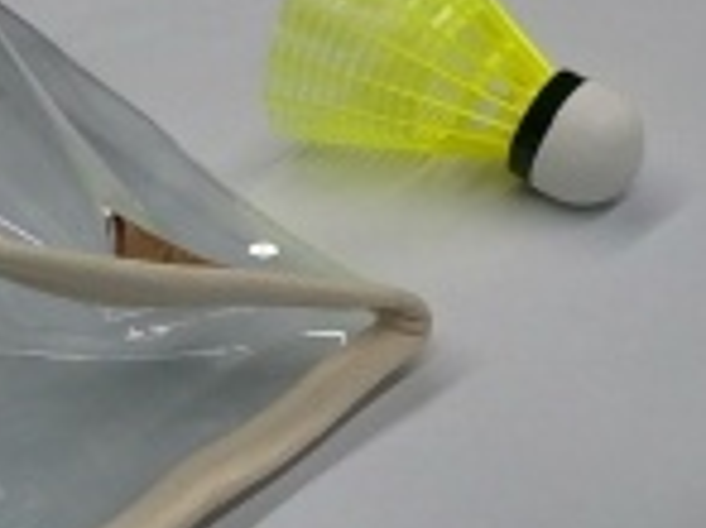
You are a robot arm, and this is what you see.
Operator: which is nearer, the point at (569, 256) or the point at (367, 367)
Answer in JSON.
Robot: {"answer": "point at (367, 367)"}
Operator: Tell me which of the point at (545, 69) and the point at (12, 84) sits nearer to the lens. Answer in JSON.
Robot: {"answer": "point at (545, 69)"}
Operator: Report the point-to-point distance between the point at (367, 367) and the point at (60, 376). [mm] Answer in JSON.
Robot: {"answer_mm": 61}
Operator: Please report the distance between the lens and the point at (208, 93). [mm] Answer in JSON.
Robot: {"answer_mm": 294}
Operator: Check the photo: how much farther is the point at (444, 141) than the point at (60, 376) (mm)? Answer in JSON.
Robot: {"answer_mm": 38}
